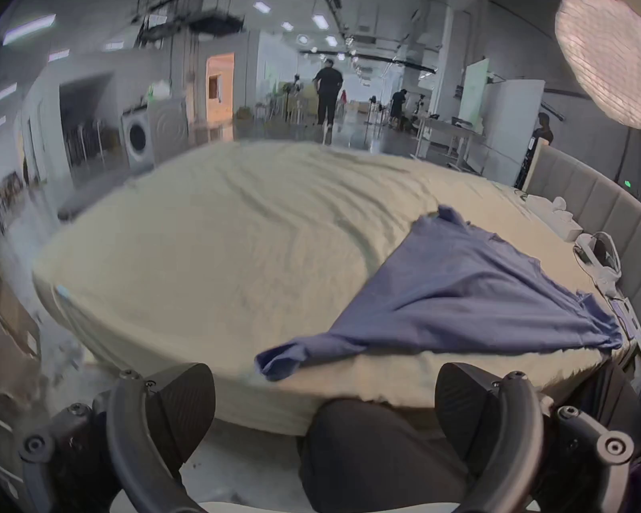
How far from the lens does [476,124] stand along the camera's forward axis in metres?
2.785

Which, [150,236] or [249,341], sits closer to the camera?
[249,341]

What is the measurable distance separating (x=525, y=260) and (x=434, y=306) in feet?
1.263

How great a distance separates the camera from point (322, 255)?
0.368 metres

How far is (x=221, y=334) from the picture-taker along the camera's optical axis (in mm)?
242

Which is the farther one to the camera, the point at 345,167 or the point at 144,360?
the point at 345,167

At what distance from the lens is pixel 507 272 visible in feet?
1.191

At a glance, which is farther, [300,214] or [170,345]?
[300,214]

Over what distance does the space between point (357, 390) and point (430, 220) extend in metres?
0.411

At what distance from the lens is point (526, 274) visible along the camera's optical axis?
1.185 feet

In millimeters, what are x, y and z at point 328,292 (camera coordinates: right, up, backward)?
(11, -49, -307)

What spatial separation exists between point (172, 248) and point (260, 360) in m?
0.286

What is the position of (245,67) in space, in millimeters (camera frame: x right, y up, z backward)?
(-2258, 5541, -4945)

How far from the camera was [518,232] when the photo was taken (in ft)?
1.752

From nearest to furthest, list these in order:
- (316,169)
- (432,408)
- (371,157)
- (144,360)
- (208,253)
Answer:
1. (432,408)
2. (144,360)
3. (208,253)
4. (316,169)
5. (371,157)

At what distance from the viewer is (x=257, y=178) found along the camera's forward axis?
0.632 meters

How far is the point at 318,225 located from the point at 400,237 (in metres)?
0.163

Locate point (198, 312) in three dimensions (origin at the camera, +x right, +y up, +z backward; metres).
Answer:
(-0.159, -0.072, -0.262)

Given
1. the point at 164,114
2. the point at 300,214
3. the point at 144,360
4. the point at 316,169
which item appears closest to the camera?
the point at 144,360

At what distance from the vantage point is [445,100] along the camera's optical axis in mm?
4292

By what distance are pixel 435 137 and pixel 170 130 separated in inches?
229.39

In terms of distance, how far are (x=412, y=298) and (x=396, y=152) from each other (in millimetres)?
4024

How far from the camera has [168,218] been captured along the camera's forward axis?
1.449ft
